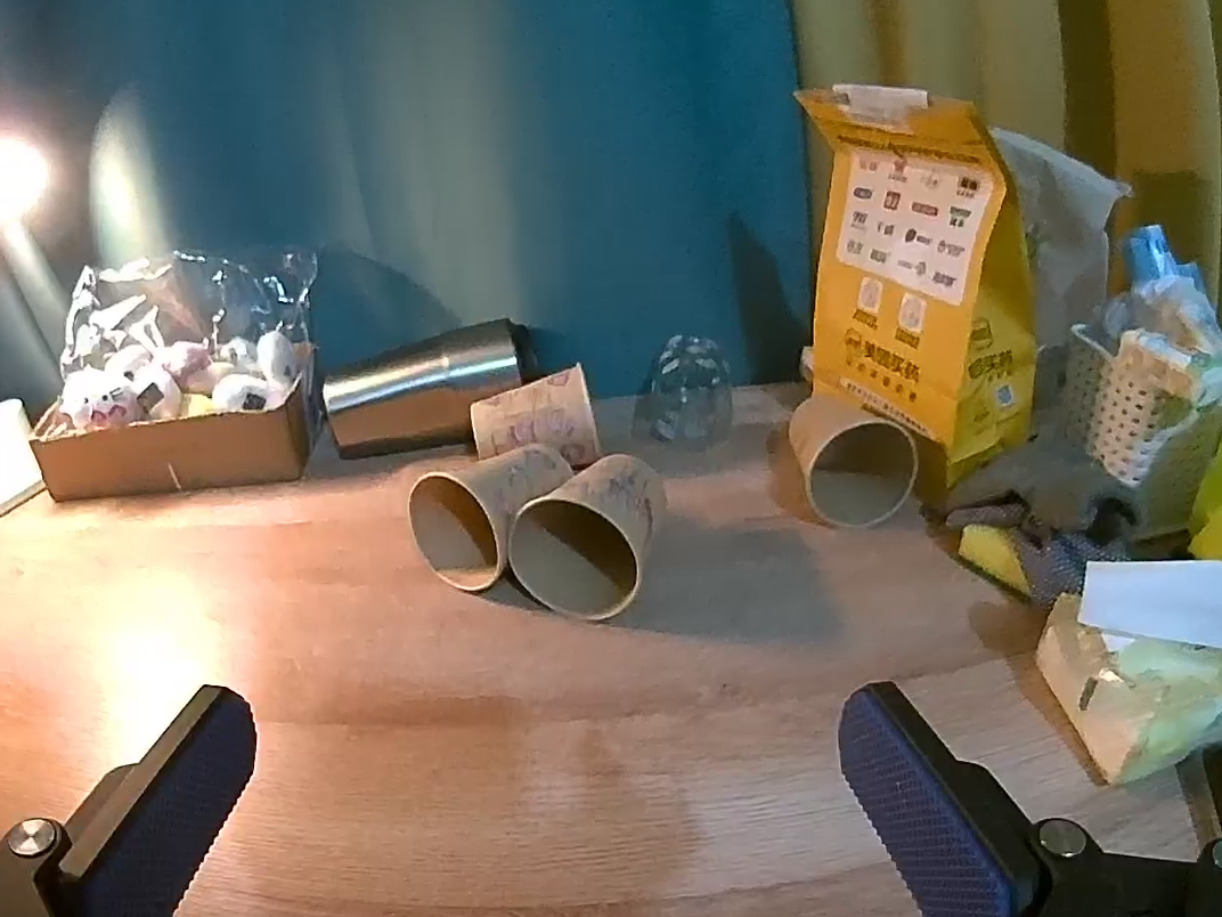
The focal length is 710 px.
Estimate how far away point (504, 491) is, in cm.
37.8
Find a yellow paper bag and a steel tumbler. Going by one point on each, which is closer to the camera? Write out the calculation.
Yellow paper bag: pixel (919, 284), depth ≈ 37.8 cm
Steel tumbler: pixel (423, 404), depth ≈ 51.8 cm
Comparison: 37.8 < 51.8
Closer to the camera: yellow paper bag
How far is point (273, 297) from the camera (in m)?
0.553
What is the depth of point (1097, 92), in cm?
41.9
